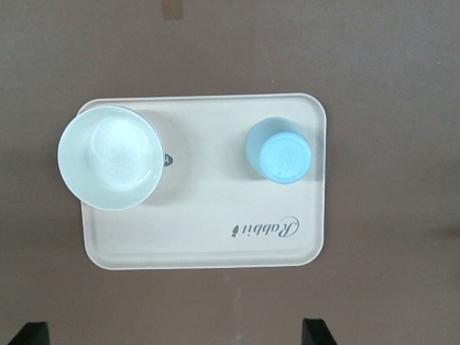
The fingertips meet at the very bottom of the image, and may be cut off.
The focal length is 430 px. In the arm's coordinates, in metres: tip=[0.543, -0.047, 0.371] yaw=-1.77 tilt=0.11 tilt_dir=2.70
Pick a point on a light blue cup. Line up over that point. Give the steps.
Light blue cup: pixel (278, 152)
Where the gripper would land: (204, 157)
Gap right in the picture ≈ 0.080 m
Gap up in the picture ≈ 0.019 m
Picture right, in the arm's axes = (cos(yaw), sin(yaw)) = (cos(-1.77), sin(-1.77)) = (-0.198, -0.980)
Picture up, in the arm's axes = (-sin(yaw), cos(yaw)) = (0.980, -0.198)
Move = gap right × picture right + gap up × picture up = 0.080 × (-0.198, -0.980) + 0.019 × (0.980, -0.198) = (0.003, -0.082) m
Target = tip + move = (0.543, -0.047) + (0.003, -0.082) = (0.546, -0.129) m
Length of the move = √(0.003² + (-0.082)²) = 0.082 m
Already lined up (within 0.02 m)? 0.082 ≥ 0.02, so no
